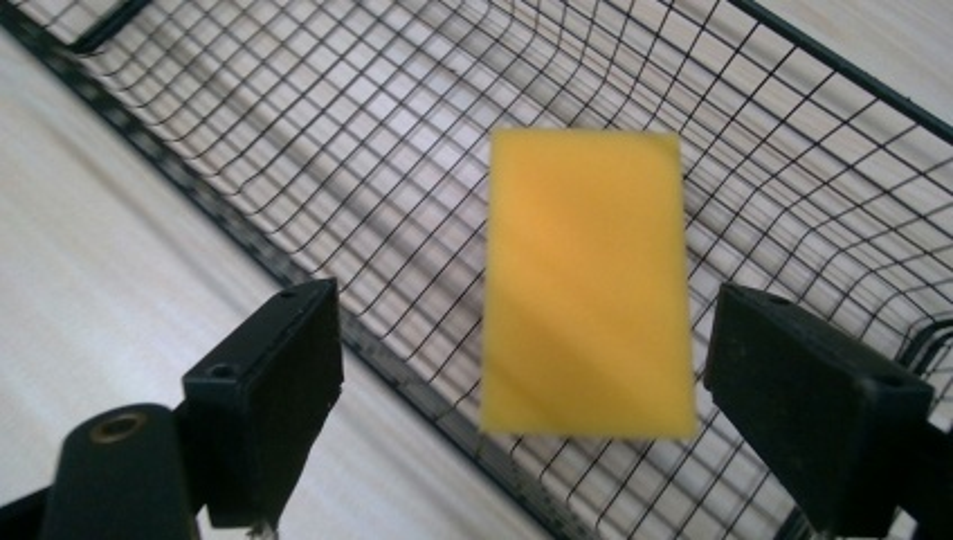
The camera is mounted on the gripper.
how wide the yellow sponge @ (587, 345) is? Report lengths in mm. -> 66 millimetres
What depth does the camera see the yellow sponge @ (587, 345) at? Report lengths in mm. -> 158 millimetres
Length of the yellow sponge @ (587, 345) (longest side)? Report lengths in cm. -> 10.4 centimetres
